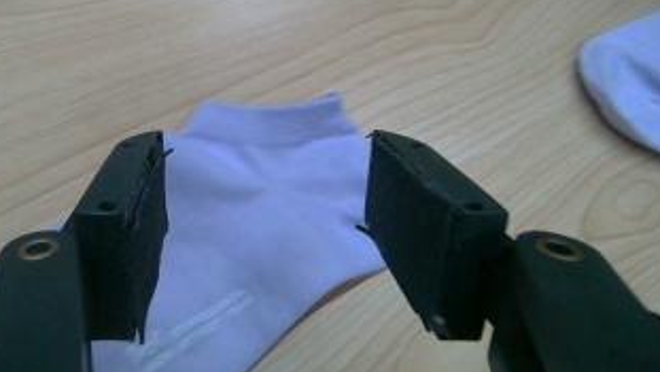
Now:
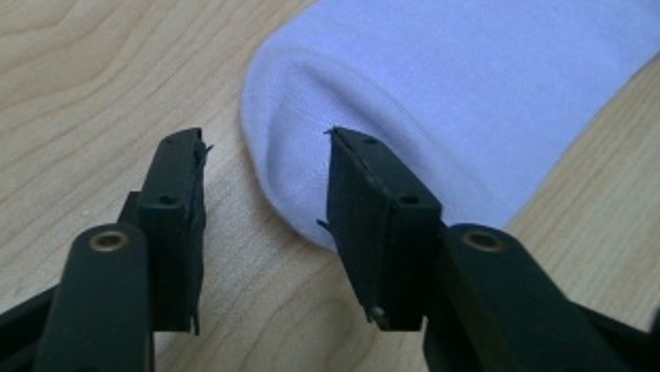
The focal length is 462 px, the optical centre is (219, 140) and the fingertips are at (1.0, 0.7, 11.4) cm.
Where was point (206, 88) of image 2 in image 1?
[551, 59]
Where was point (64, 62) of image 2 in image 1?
[457, 29]
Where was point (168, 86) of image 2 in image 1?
[525, 54]
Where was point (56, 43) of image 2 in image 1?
[449, 18]
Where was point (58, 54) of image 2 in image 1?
[453, 24]
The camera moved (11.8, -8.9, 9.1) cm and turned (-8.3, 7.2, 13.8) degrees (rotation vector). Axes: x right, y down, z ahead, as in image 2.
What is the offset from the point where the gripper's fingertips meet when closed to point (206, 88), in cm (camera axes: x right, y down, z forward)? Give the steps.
In image 1: (551, 59)
Lens distortion: small
Corrected for the turn = (551, 59) rotated by (8.3, -7.2, -13.8) degrees = (448, -72)
Shift in x = 448 - 206 = 242 px
Pixels from centre = 448 - 219 = 229 px
Depth = (focal length * move right - pixels from centre * move ahead) / shift = (462 * 11.8 - 229 * 9.1) / 242 = (5451.6 - 2083.9) / 242 = 3367.7 / 242 = 13.9 cm
Right of the camera = (x - centre x) * depth / focal length = (206 - 219) * 13.9 / 462 = -0.4 cm
Down from the camera = (y - centre y) * depth / focal length = (88 - 140) * 13.9 / 462 = -1.6 cm
From the fingertips = (right, down, depth) - fingertips = (-0.4, -1.6, 13.9) - (1.0, 0.7, 11.4) = (-1.4, -2.3, 2.5) cm
Between the fingers? no
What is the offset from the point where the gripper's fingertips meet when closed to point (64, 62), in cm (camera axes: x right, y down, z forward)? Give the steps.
In image 1: (457, 29)
Lens distortion: small
Corrected for the turn = (457, 29) rotated by (8.3, -7.2, -13.8) degrees = (358, -84)
Shift in x = 358 - 64 = 294 px
Pixels from centre = 358 - 219 = 139 px
Depth = (focal length * move right - pixels from centre * move ahead) / shift = (462 * 11.8 - 139 * 9.1) / 294 = (5451.6 - 1264.9) / 294 = 4186.7 / 294 = 14.2 cm
Right of the camera = (x - centre x) * depth / focal length = (64 - 219) * 14.2 / 462 = -4.8 cm
Down from the camera = (y - centre y) * depth / focal length = (62 - 140) * 14.2 / 462 = -2.4 cm
From the fingertips = (right, down, depth) - fingertips = (-4.8, -2.4, 14.2) - (1.0, 0.7, 11.4) = (-5.8, -3.1, 2.8) cm
Between the fingers? no
